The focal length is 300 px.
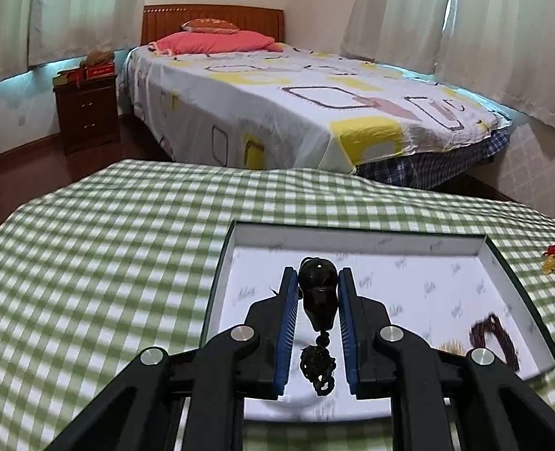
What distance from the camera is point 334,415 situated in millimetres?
189

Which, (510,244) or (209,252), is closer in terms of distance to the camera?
(209,252)

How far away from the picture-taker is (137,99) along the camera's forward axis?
155.0cm

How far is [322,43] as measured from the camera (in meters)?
2.134

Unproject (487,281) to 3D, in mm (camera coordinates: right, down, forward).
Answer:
(260, 76, 300)

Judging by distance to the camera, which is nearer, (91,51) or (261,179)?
(261,179)

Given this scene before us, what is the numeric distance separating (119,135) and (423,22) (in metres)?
2.127

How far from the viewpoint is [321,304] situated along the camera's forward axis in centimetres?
11.3

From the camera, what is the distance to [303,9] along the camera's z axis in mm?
2141

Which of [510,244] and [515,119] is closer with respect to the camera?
[510,244]

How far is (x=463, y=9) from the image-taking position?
1.106 metres

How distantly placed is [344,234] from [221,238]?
0.476 feet

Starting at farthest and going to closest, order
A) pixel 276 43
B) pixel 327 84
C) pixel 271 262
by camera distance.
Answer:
pixel 276 43
pixel 327 84
pixel 271 262

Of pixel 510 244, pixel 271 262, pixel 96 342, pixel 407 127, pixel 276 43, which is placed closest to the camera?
pixel 96 342

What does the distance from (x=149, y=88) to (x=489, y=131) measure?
5.537 feet

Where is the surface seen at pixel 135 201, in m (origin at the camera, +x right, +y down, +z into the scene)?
(-0.208, -0.031, 0.396)

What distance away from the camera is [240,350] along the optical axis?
73 millimetres

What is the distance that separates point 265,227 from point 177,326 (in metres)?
0.144

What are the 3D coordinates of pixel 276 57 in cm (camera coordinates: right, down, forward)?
(-3.3, -98.7, 155.4)

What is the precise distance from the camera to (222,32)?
5.801 feet

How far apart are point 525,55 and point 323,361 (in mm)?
1766

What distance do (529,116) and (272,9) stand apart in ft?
7.708

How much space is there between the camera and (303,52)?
2.035 meters
